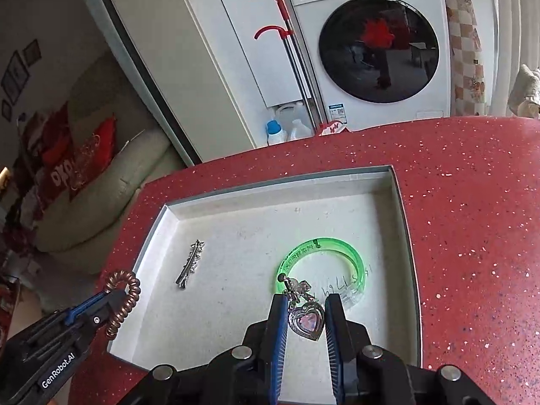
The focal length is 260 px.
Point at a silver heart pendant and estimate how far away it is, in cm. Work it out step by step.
Pixel: (305, 319)
Endpoints: (306, 302), (306, 338)
Size in pixels = 338 - 302 = 36 px
Actual size ≈ 1.7 cm
Distance from the camera = focal length · actual size / size in pixels = 260 · 1.7 / 36 = 12.3 cm
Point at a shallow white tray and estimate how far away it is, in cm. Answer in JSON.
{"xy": [248, 228], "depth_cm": 29.1}
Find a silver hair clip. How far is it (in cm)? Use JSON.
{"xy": [197, 247], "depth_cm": 29.0}
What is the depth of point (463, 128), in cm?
30.1
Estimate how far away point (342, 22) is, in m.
0.742
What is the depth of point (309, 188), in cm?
27.8
